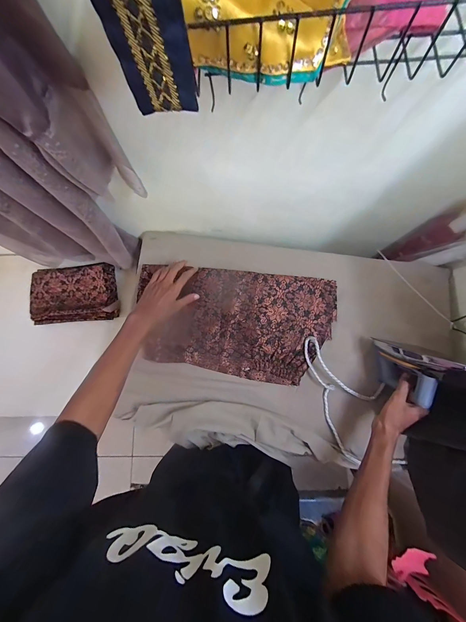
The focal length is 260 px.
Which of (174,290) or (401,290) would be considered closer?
(174,290)

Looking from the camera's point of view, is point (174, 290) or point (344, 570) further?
point (174, 290)

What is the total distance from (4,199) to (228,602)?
684 millimetres

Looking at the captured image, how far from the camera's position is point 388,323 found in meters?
0.65

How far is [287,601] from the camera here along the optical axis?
0.23 metres

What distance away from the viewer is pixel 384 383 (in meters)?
0.60

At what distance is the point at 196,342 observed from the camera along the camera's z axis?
63.0 cm

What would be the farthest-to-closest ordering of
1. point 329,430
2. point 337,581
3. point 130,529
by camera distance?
point 329,430
point 337,581
point 130,529

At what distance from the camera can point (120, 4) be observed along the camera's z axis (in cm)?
15.8

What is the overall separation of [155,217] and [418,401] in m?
0.70

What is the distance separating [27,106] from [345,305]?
0.68m

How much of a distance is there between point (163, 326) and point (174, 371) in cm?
11.5

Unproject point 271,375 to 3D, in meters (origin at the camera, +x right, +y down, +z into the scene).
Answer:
(0.093, 0.155, 0.618)

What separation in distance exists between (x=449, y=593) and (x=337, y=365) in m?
0.65

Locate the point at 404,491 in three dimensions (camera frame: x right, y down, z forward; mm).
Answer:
(379, 400, 567)

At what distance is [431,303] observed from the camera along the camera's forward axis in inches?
26.58

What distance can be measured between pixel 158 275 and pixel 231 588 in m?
0.52

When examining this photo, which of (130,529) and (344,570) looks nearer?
(130,529)

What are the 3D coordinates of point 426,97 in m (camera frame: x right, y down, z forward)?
(0.270, -0.297, 0.357)

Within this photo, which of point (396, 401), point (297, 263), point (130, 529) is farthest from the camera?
point (297, 263)

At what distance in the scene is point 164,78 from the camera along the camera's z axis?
19.7 cm

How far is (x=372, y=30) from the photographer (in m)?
0.23

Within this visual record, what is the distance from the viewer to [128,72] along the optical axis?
0.639 feet
